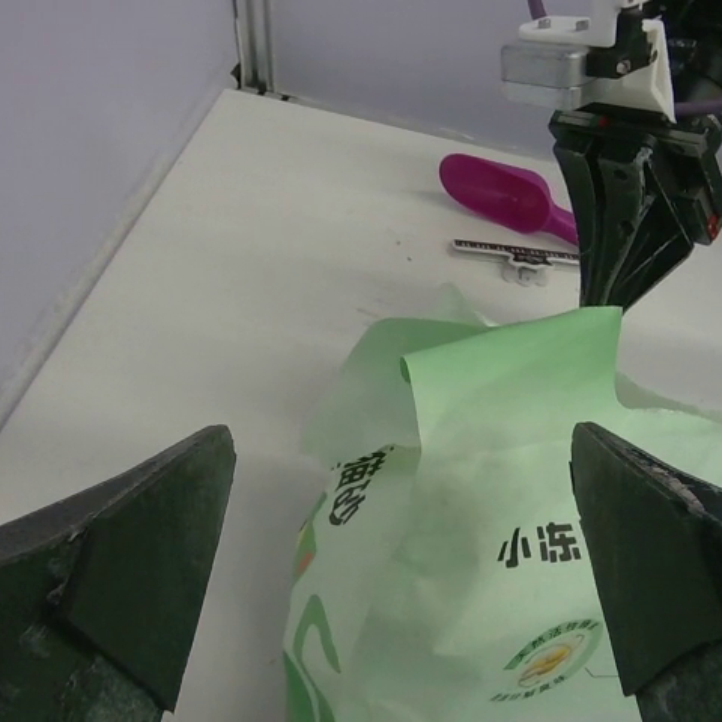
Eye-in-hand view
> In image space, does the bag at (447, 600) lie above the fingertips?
No.
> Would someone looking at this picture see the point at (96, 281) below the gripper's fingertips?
No.
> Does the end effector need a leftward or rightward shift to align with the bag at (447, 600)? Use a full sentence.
For alignment with the bag at (447, 600), the direction of travel is right.
